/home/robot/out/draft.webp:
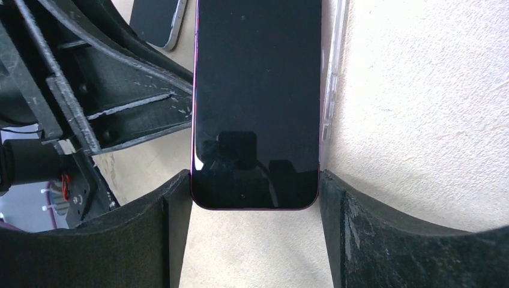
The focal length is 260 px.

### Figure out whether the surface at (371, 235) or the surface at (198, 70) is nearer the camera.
surface at (371, 235)

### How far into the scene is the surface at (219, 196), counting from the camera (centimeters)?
14.1

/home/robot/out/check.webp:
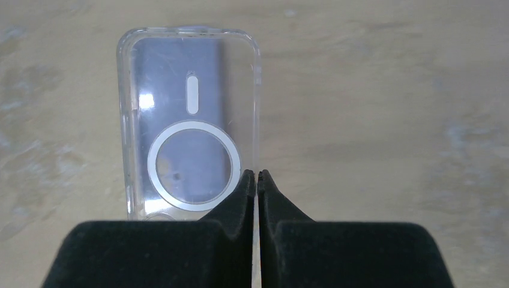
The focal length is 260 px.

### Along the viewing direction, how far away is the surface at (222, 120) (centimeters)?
22.5

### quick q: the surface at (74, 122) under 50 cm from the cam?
yep

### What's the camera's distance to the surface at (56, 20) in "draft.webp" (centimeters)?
13.8

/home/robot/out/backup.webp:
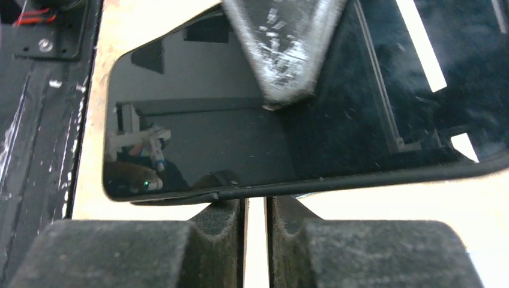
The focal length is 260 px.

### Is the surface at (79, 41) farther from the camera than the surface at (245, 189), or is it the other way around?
surface at (79, 41)

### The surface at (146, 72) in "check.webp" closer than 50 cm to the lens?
yep

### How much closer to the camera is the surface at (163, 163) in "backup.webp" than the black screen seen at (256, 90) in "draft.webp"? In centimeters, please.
4.3

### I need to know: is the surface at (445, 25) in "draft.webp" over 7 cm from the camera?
yep

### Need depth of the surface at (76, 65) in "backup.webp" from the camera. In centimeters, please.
32.1

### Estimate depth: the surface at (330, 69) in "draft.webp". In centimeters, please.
15.4

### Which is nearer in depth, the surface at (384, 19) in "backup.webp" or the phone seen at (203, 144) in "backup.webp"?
surface at (384, 19) in "backup.webp"

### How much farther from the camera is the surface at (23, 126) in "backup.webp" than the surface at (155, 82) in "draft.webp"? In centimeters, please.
12.2

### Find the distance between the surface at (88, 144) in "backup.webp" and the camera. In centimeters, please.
29.2

